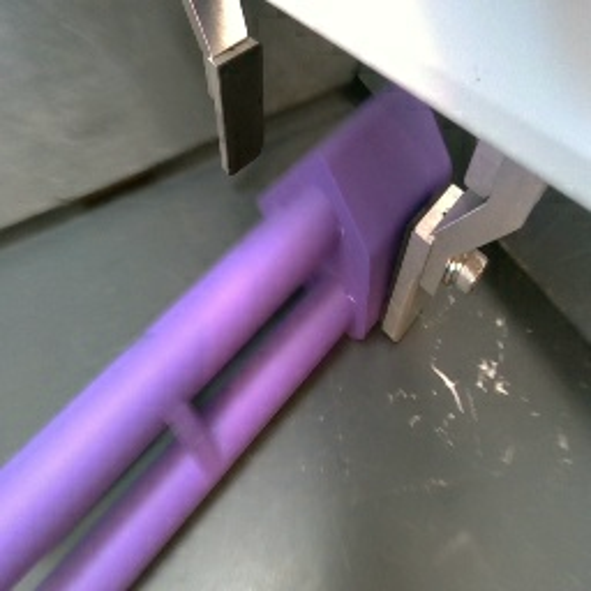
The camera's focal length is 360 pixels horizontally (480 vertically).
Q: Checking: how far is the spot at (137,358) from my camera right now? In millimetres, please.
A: 86 millimetres.
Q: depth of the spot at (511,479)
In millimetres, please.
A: 106 millimetres.
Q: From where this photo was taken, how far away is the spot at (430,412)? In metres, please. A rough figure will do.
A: 0.12 metres.
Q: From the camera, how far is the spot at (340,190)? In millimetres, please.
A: 98 millimetres.
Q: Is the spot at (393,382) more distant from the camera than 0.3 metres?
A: No.
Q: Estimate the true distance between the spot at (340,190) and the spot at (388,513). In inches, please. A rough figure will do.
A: 3 inches.
